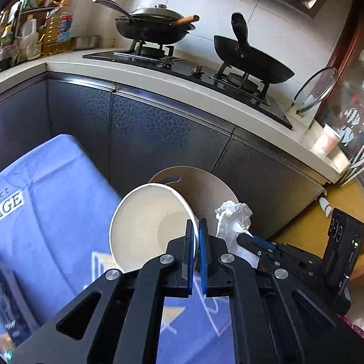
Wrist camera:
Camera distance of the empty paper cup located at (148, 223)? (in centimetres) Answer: 15.4 centimetres or so.
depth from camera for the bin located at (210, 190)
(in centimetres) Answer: Its depth is about 44.4 centimetres.
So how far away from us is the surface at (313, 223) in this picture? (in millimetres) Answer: It's 475 millimetres away.
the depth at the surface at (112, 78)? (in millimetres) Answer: Estimated at 403 millimetres.
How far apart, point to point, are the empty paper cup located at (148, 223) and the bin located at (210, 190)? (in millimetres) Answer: 308 millimetres or so.
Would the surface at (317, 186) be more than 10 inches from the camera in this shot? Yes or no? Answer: Yes
